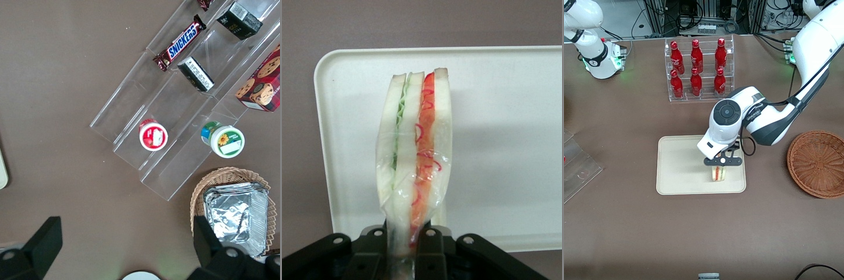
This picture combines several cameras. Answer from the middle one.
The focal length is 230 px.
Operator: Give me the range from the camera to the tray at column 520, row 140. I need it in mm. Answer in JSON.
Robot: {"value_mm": 286}
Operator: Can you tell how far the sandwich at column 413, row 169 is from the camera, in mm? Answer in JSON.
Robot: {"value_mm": 129}
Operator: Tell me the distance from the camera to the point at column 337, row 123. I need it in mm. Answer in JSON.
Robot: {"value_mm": 280}
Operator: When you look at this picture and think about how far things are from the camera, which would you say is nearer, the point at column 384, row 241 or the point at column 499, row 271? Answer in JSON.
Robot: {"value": "point at column 499, row 271"}
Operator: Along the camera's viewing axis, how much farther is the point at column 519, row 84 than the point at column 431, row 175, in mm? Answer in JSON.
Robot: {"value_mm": 144}
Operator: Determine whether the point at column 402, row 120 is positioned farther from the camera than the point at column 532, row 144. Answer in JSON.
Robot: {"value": false}
